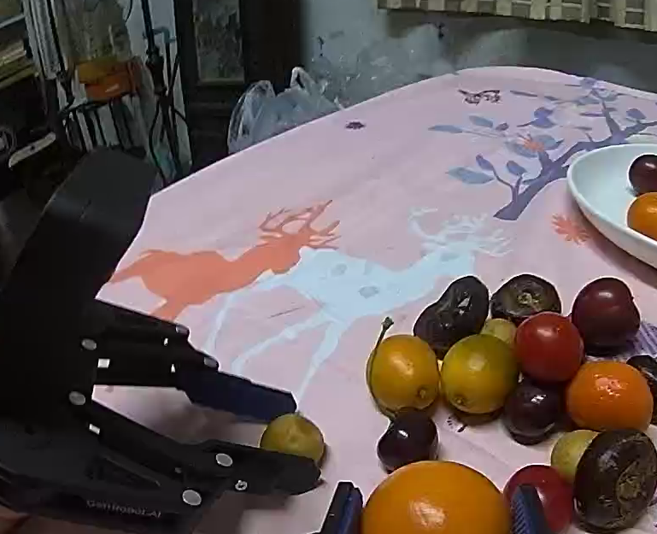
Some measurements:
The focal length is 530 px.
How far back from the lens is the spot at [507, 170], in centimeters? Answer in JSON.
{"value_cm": 49.0}
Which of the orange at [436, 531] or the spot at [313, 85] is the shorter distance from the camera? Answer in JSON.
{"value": "orange at [436, 531]"}
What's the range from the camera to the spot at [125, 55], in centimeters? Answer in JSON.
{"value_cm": 230.5}
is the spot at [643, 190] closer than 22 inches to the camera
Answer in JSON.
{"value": true}
